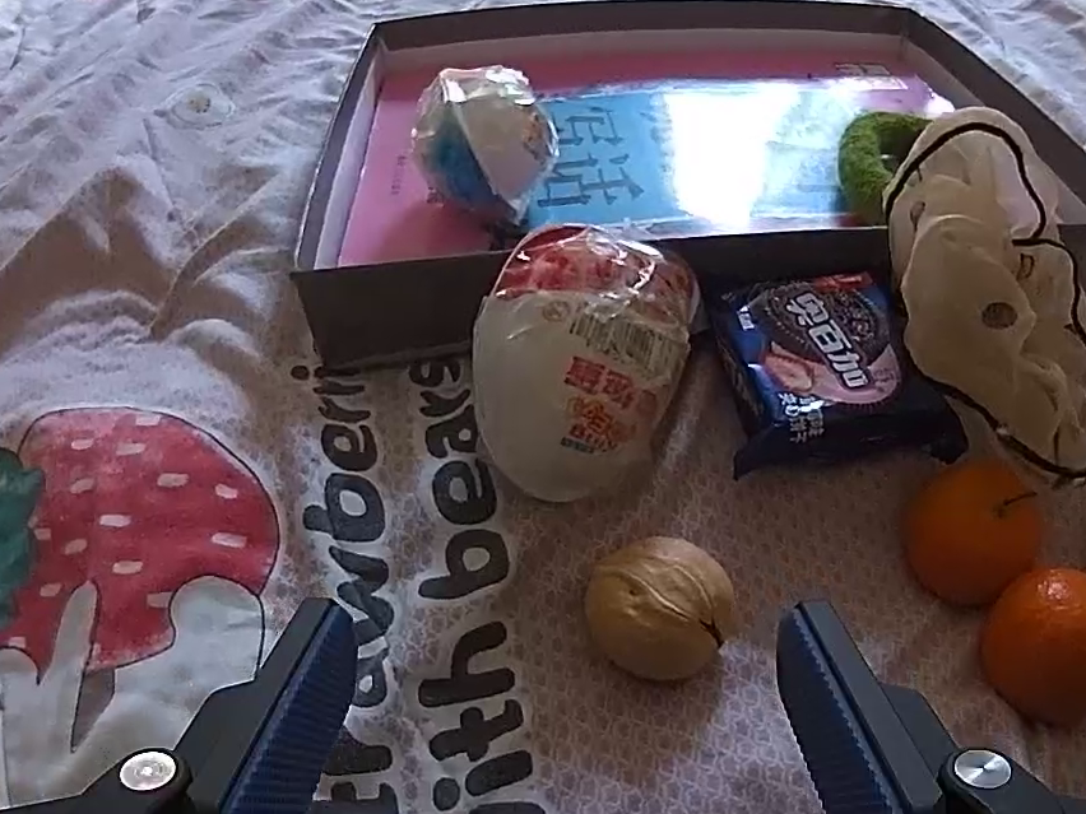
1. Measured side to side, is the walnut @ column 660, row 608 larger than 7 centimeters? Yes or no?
no
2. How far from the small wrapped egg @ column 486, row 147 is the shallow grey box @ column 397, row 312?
roughly 0.066 meters
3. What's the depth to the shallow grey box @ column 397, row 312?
Roughly 0.232 meters.
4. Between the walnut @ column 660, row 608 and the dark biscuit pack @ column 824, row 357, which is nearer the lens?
The walnut is closer to the camera.
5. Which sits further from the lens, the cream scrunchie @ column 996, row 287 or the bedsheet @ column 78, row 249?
It would be the bedsheet.
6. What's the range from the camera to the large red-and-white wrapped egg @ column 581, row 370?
I'd estimate 0.179 meters.
